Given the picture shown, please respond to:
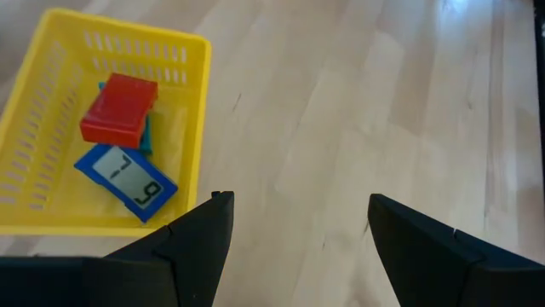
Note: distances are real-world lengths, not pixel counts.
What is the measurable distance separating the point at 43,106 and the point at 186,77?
10.4cm

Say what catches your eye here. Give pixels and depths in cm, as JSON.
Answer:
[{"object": "yellow basket", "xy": [197, 63], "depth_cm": 22.7}, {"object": "red block", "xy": [119, 108], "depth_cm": 18.9}]

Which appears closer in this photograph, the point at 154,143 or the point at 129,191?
the point at 129,191

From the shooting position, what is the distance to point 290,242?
0.240m

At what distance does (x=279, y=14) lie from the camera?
327 millimetres

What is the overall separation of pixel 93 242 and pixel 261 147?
0.499 feet

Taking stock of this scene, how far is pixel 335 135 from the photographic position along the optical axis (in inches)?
11.49

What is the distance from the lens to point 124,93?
19.9cm

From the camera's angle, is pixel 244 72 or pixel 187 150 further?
pixel 244 72

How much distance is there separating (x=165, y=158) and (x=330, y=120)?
170mm

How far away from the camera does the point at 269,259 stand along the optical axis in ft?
0.754

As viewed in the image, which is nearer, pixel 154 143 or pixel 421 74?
pixel 154 143

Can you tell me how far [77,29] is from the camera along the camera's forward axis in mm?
198

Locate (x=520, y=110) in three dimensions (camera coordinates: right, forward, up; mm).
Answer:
(362, 402, 68)

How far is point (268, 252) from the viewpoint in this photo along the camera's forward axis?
231 mm

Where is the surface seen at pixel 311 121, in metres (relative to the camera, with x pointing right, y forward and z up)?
(0.038, 0.289, 0.036)

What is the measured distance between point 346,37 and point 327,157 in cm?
16.9

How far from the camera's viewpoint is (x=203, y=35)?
28.6 cm
